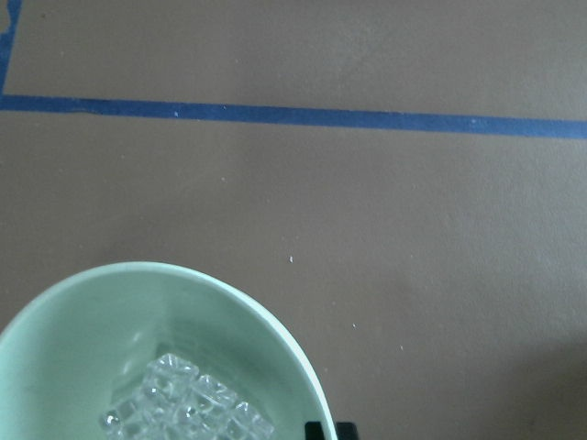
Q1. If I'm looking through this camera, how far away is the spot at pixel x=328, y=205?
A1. 22.8 cm

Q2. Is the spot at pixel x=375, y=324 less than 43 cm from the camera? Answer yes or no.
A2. yes

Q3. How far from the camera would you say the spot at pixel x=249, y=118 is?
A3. 23.9 cm

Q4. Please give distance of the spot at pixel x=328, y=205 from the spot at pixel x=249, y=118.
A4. 6.7 cm

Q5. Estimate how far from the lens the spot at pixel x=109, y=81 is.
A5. 24.9 cm

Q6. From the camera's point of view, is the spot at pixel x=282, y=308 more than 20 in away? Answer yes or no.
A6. no

